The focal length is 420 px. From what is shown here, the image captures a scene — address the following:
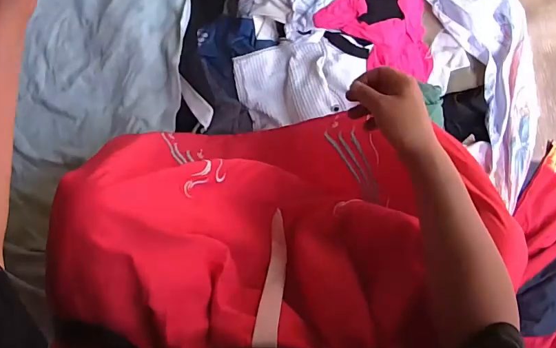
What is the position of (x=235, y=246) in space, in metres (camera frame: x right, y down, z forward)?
(-0.062, 0.108, 0.623)

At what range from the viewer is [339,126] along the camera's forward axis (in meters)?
0.781

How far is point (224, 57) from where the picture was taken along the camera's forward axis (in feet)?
3.144

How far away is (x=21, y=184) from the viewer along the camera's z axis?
987 mm

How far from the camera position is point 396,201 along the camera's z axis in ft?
2.232

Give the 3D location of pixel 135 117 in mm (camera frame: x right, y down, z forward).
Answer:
(-339, -133, 962)

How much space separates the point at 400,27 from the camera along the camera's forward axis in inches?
34.51

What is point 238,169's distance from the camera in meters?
0.714

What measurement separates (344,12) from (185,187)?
0.514 meters

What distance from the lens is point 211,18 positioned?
102.8cm

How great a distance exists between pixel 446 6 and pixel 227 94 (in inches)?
22.50

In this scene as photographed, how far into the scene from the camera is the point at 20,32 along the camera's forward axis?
1.037 ft

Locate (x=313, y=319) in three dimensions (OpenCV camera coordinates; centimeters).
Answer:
(5.6, 20.1, 56.7)

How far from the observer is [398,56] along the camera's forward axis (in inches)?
35.55
